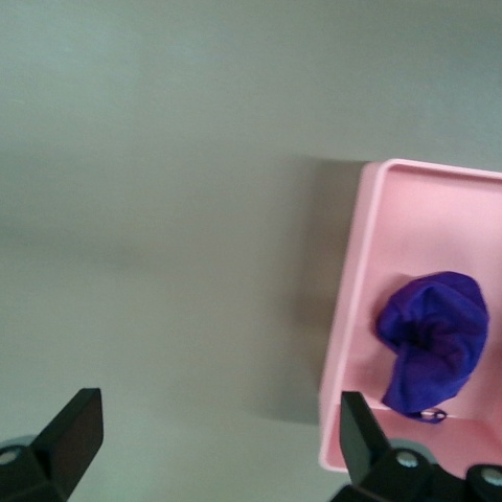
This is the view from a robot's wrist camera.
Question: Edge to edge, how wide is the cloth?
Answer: around 10.4cm

